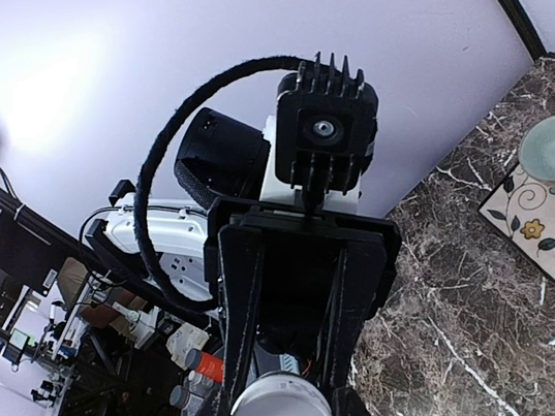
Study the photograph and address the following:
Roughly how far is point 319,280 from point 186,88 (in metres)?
0.53

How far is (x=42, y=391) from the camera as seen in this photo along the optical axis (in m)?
2.53

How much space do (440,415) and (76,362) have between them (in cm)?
321.5

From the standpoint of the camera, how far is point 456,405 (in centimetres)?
35.8

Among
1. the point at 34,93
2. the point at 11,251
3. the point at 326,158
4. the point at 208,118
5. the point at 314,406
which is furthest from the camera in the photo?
the point at 11,251

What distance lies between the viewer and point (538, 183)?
1.397ft

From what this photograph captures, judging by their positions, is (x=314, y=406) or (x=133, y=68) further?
(x=133, y=68)

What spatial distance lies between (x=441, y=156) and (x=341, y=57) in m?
0.29

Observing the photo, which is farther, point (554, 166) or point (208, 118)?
point (554, 166)

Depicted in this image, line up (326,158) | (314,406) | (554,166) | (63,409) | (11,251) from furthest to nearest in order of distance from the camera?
(63,409), (11,251), (554,166), (326,158), (314,406)

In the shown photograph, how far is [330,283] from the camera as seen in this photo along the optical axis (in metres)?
0.18

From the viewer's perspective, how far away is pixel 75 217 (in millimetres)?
692

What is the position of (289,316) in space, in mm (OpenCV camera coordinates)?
(7, 59, 188)

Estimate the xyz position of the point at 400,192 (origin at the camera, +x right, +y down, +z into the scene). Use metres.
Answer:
(0.258, -0.034, 0.715)

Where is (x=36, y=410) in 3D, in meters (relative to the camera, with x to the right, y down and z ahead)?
(-2.282, 1.869, 2.413)

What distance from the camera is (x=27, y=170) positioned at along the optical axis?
0.62 m

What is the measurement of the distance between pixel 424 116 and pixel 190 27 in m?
0.47

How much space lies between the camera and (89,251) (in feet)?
2.40

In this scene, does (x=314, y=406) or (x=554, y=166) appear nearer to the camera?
(x=314, y=406)

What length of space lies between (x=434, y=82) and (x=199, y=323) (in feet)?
2.49

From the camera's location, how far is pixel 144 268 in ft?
1.48

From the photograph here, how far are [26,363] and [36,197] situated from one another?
120.27 inches

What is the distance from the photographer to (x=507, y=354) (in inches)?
13.55
